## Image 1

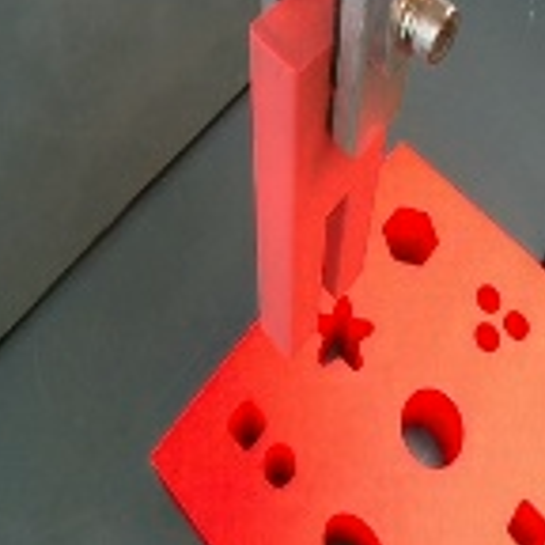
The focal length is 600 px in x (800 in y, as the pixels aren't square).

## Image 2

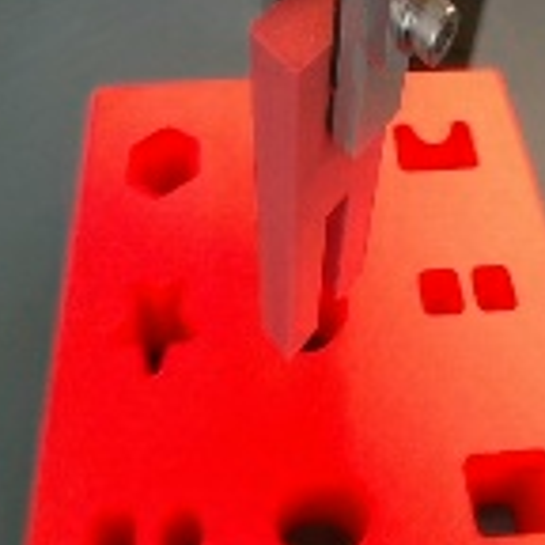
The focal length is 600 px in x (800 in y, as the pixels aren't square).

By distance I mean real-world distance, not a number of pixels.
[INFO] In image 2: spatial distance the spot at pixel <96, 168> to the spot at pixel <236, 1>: 186 mm
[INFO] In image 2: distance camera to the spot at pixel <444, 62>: 364 mm
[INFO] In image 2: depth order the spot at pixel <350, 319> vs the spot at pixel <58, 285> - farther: The spot at pixel <58, 285>
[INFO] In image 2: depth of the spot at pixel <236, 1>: 433 mm
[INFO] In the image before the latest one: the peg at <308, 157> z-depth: 143 mm
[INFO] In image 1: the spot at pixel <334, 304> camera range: 366 mm
